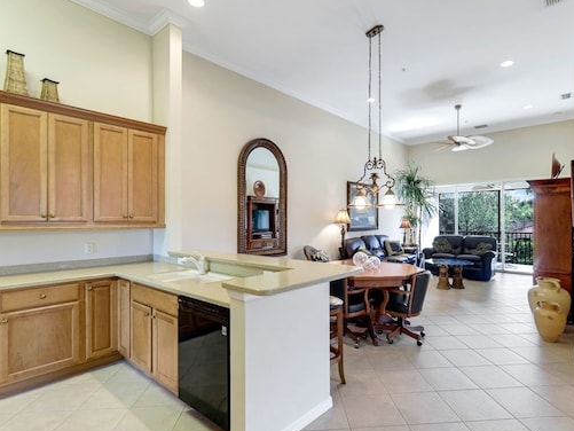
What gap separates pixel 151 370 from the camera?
8.76 ft

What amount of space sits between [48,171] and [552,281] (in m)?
5.36

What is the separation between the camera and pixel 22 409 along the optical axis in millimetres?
2491

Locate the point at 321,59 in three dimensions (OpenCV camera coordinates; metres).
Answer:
(0.49, -2.16, 4.48)

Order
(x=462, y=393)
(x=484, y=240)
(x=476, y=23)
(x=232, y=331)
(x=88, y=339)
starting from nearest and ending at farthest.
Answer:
(x=232, y=331) → (x=462, y=393) → (x=88, y=339) → (x=476, y=23) → (x=484, y=240)

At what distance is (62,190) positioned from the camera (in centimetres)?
305

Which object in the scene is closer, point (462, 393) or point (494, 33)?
point (462, 393)

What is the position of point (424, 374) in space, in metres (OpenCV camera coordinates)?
(1.26, 1.45, 2.81)

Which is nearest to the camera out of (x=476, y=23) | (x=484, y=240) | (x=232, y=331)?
(x=232, y=331)

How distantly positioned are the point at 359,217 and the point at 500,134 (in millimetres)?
4150

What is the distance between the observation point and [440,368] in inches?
114

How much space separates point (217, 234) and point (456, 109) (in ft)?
17.4

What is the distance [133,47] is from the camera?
3.74 metres

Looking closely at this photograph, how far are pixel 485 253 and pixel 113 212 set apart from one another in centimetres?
701

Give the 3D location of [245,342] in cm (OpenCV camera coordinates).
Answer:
(-23, 72, 183)

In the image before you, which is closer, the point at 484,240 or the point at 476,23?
the point at 476,23

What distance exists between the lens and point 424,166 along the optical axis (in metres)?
8.87

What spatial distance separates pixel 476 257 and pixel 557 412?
5174mm

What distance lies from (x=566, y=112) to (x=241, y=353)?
8.14 m

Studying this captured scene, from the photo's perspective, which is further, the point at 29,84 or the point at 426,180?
the point at 426,180

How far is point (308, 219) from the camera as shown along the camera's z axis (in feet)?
19.5

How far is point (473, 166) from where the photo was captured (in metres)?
8.03

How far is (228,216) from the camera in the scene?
181 inches
